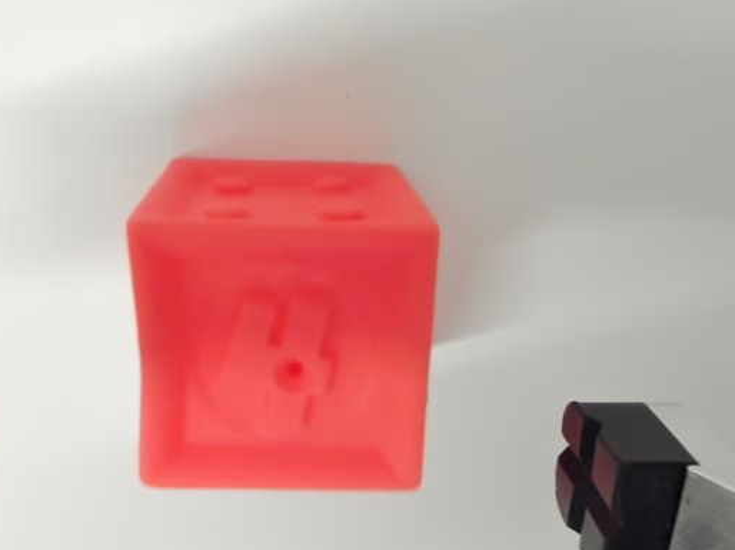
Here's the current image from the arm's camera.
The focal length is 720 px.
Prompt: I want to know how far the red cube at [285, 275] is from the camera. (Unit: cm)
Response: About 13.0 centimeters

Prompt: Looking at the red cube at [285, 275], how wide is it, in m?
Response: About 0.053 meters

